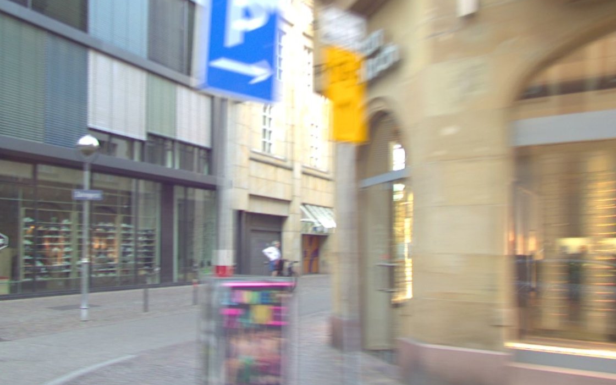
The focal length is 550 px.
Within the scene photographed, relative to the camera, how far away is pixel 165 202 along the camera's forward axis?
19.6 meters

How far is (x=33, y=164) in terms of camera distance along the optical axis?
47.2ft

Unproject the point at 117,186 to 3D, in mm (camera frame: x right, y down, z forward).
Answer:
(-6423, -240, 17815)

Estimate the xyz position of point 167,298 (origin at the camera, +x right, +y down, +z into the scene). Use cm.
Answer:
(-423, 309, 1591)

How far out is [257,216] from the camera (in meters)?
26.6

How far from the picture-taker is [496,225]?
5.40 meters

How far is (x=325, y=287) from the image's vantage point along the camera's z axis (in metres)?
23.2

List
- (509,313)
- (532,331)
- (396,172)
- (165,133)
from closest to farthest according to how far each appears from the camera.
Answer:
(509,313) < (532,331) < (396,172) < (165,133)

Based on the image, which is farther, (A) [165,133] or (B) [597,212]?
(A) [165,133]

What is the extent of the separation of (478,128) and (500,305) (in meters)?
1.60

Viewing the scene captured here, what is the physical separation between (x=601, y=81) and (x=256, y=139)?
19547mm

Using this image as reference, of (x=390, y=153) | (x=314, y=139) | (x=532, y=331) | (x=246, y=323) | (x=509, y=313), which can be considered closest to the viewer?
(x=509, y=313)

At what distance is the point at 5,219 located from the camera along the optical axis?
21590 mm

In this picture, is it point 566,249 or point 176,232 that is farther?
point 176,232

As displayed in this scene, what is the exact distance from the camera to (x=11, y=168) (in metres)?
14.2

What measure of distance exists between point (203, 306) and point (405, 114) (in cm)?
883

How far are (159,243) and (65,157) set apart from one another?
18.4ft

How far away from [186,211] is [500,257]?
19273mm

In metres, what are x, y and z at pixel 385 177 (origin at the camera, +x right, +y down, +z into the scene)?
(0.93, -0.17, 7.09)

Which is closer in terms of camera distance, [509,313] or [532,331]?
[509,313]

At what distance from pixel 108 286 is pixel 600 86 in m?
16.3

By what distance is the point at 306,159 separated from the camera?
1216 inches

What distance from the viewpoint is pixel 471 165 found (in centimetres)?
556
